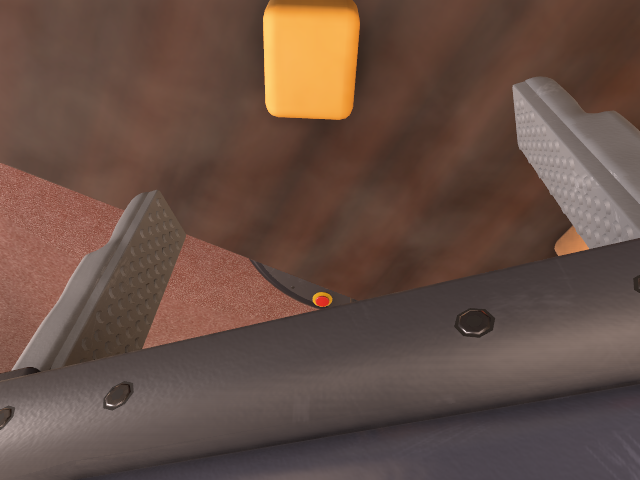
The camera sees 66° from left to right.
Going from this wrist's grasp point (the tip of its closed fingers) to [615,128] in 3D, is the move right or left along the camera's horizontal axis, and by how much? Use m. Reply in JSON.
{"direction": "right", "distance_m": 0.059}

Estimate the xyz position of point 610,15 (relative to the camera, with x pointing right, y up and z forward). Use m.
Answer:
(0.131, 0.101, 0.222)

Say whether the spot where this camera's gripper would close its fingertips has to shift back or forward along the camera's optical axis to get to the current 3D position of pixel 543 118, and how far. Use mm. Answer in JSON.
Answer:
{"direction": "back", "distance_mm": 36}

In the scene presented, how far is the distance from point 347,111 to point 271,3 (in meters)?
0.054

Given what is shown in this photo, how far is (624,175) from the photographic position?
0.092 meters

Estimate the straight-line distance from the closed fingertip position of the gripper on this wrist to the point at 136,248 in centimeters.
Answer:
6.3

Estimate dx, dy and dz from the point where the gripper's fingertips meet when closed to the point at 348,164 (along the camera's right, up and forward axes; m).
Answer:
(0.012, 0.019, 0.115)

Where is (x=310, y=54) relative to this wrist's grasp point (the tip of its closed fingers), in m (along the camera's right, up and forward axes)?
(-0.008, 0.055, 0.051)

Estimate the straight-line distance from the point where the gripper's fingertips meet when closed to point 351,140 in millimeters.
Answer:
112

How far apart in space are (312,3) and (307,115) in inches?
1.80

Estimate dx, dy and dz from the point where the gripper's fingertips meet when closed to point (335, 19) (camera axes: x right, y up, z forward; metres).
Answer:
(0.002, 0.066, 0.043)

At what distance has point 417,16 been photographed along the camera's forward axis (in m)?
0.224

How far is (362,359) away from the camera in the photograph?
62mm

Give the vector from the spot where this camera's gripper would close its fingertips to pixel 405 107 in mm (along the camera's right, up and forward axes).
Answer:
(40, 44, 95)

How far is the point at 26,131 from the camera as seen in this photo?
26.0 cm

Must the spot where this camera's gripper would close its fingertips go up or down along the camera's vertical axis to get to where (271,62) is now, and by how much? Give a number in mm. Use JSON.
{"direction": "up", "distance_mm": 52}

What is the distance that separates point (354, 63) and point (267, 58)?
0.037 m

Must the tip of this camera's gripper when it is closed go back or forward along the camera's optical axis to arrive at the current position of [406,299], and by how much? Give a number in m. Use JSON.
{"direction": "back", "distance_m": 0.087}

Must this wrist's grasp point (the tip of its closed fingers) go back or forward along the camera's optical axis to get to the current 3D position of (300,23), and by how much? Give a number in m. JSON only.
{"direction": "forward", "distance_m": 0.044}

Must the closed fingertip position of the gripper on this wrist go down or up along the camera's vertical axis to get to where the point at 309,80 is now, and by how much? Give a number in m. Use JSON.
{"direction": "up", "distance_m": 0.046}
